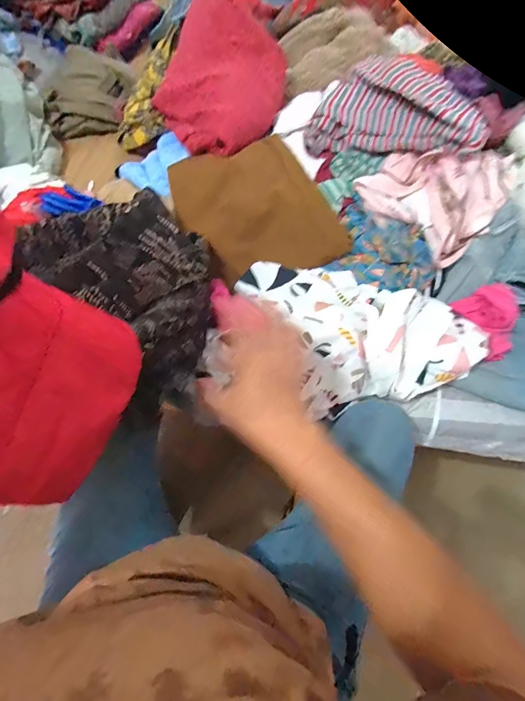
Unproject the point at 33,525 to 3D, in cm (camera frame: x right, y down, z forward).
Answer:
(-57.2, 43.6, 88.4)

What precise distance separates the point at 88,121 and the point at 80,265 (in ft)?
2.008

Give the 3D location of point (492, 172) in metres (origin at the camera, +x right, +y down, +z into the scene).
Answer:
(0.379, -0.293, 0.583)

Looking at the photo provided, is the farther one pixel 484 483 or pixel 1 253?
pixel 484 483

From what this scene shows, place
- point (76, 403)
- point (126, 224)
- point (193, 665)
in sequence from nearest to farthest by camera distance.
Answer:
1. point (193, 665)
2. point (76, 403)
3. point (126, 224)

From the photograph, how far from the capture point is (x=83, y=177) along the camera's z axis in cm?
85.1

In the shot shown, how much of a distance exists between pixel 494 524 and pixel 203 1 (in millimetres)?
1315

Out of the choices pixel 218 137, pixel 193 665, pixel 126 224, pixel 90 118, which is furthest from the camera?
pixel 90 118

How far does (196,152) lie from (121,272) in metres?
0.330

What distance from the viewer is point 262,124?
0.737 metres

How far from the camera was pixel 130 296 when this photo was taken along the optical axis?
51.8 cm

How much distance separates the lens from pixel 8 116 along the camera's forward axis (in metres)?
0.756

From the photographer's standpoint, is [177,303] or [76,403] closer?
[76,403]

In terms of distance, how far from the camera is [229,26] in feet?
2.278

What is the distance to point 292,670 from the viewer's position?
220mm

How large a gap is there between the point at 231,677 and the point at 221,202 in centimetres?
65.7

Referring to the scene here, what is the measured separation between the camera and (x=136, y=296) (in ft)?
1.715

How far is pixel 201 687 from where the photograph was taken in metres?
0.183

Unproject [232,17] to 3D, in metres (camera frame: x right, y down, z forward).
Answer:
(-0.059, -0.653, 0.696)

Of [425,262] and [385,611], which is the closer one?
[385,611]

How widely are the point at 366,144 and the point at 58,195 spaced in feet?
1.959

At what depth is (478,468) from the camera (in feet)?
2.950

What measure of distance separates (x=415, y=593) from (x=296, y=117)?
0.845 m
